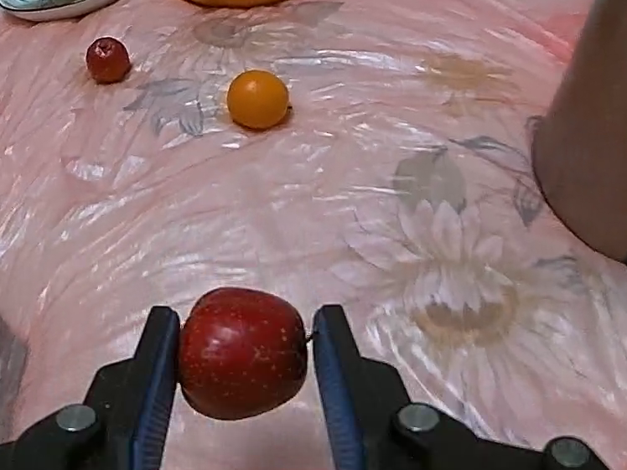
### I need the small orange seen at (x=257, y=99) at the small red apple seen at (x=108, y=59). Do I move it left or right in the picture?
left

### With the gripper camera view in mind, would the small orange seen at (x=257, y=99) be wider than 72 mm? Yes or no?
no

